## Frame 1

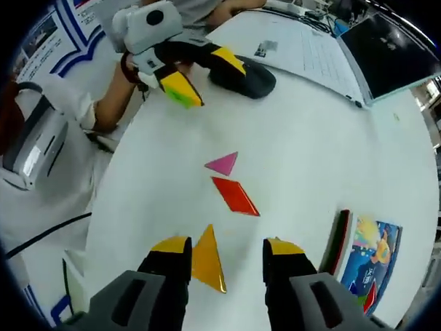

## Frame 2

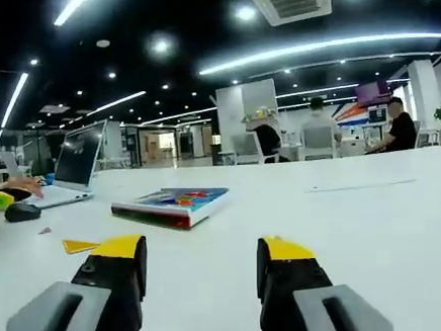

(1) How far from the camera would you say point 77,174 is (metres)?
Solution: 0.60 metres
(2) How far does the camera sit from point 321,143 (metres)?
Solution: 2.10 metres
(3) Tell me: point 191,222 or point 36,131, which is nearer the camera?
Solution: point 191,222
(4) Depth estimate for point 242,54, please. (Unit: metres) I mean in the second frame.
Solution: 3.16 metres
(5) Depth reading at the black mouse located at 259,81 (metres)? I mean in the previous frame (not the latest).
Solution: 0.18 metres
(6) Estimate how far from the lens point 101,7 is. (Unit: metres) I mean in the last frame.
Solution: 1.64 metres
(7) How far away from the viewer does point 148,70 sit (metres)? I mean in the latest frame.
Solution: 3.29 metres
